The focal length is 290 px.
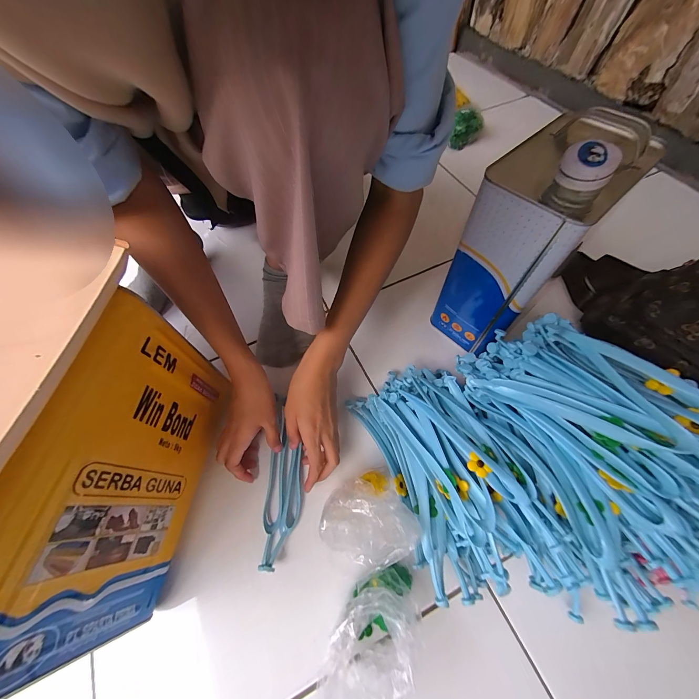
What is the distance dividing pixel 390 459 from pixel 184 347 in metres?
0.263

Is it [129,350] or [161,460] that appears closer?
[129,350]

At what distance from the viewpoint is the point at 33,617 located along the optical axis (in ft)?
0.610

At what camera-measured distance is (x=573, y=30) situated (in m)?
0.660

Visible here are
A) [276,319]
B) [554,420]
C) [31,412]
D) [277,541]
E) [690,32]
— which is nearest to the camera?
[31,412]

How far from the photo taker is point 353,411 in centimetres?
40.0

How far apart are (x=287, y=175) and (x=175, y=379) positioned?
8.71 inches

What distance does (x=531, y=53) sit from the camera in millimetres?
739

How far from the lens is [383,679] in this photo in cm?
26.3

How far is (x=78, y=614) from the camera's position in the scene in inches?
8.56

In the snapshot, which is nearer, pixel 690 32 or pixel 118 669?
pixel 118 669

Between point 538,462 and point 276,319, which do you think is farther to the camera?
point 276,319

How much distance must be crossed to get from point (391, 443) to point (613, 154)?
0.335 m

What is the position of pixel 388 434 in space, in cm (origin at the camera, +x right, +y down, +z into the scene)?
(4.9, 10.8, 37.2)

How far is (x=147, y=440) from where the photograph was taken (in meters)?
0.268

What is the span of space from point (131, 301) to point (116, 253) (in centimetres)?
4.0

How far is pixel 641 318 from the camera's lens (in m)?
0.352

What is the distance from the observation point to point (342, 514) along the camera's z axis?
0.285 m

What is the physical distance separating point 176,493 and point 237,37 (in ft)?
1.230

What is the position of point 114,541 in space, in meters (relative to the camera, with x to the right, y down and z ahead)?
(-0.195, 0.159, 0.244)

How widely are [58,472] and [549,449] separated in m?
0.393

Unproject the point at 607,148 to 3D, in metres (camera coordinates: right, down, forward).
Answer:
(0.198, -0.154, 0.226)

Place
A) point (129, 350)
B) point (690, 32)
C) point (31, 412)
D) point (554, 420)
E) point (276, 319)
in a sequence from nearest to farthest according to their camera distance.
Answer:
point (31, 412) < point (129, 350) < point (554, 420) < point (276, 319) < point (690, 32)
